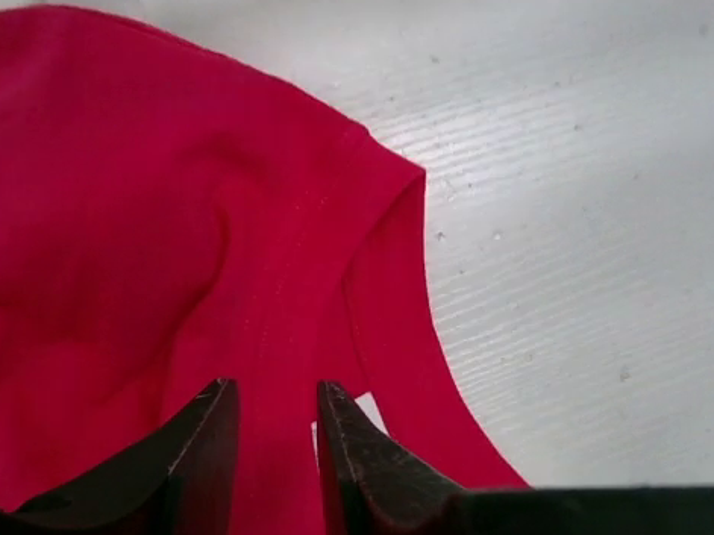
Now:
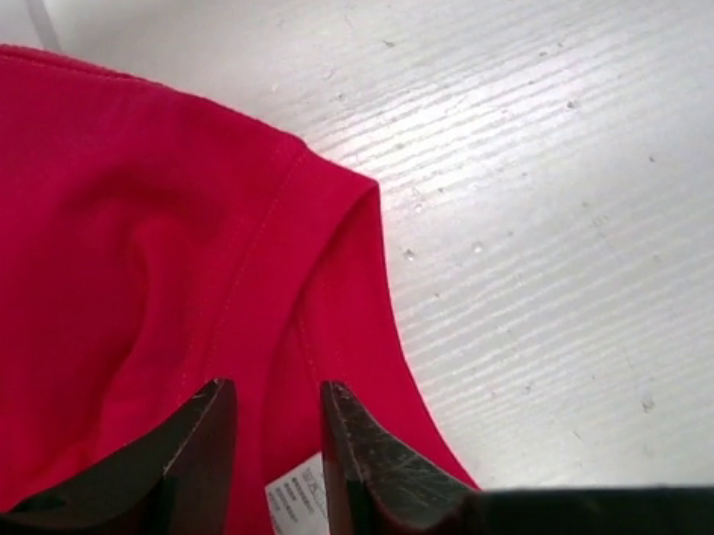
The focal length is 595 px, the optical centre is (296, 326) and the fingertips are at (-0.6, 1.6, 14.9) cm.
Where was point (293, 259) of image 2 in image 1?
[350, 229]
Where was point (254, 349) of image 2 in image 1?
[309, 304]
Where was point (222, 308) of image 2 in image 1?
[284, 266]
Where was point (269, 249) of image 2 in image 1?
[330, 218]
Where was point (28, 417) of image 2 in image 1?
[106, 347]
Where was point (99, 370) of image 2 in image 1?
[175, 310]
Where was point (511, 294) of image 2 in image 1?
[522, 277]
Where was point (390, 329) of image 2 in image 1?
[423, 298]
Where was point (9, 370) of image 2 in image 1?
[97, 302]
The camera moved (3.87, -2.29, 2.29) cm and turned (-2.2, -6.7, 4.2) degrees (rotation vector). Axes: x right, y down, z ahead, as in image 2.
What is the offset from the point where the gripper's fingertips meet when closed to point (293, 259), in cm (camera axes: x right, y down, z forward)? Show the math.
Same point in image 1: (350, 229)
Lens distortion: small
Corrected for the turn = (350, 229) rotated by (2.2, 6.7, -4.2) degrees = (413, 197)
Parallax in x = 413 - 293 = 120 px
Pixels from centre = 413 - 296 = 117 px
Depth = (focal length * move right - pixels from centre * move ahead) / parallax = (595 * 3.87 - 117 * 2.29) / 120 = (2302.65 - 267.93) / 120 = 2034.72 / 120 = 17.0 cm
Right of the camera = (x - centre x) * depth / focal length = (293 - 296) * 17.0 / 595 = -0.1 cm
Down from the camera = (y - centre y) * depth / focal length = (259 - 326) * 17.0 / 595 = -1.9 cm
From the fingertips = (right, down, depth) - fingertips = (-0.1, -1.9, 17.0) - (-0.6, 1.6, 14.9) = (0.5, -3.5, 2.1) cm
Would the fingertips close on that exact spot? no
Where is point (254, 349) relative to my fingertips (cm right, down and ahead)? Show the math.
Same point in image 1: (309, 304)
Lens distortion: small
Corrected for the turn = (309, 304) rotated by (2.2, 6.7, -4.2) degrees = (377, 277)
Parallax in x = 377 - 254 = 123 px
Pixels from centre = 377 - 296 = 81 px
Depth = (focal length * move right - pixels from centre * move ahead) / parallax = (595 * 3.87 - 81 * 2.29) / 123 = (2302.65 - 185.49) / 123 = 2117.16 / 123 = 17.2 cm
Right of the camera = (x - centre x) * depth / focal length = (254 - 296) * 17.2 / 595 = -1.2 cm
Down from the camera = (y - centre y) * depth / focal length = (349 - 326) * 17.2 / 595 = 0.7 cm
From the fingertips = (right, down, depth) - fingertips = (-1.2, 0.7, 17.2) - (-0.6, 1.6, 14.9) = (-0.6, -0.9, 2.3) cm
Would the fingertips close on that exact spot? no
